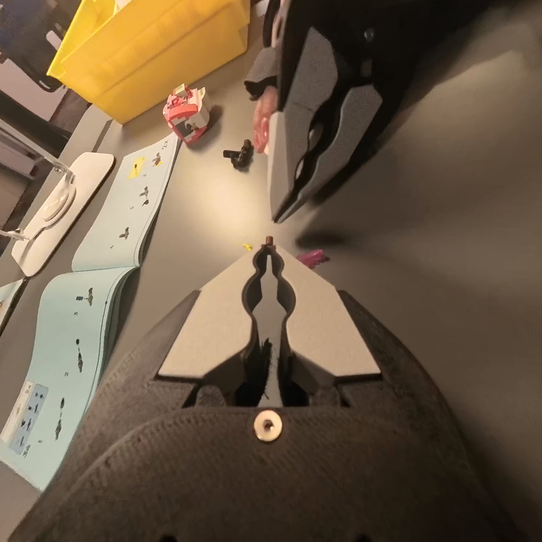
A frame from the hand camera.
Euclidean distance the pink brick model @ column 187, row 117 to point column 244, row 75 ... 102 mm
depth reading for the pink brick model @ column 187, row 117 ... 262 mm
point column 263, row 185 depth (from camera) ... 206 mm
far object point column 473, row 454 vs point column 487, row 110 ... point column 487, row 110
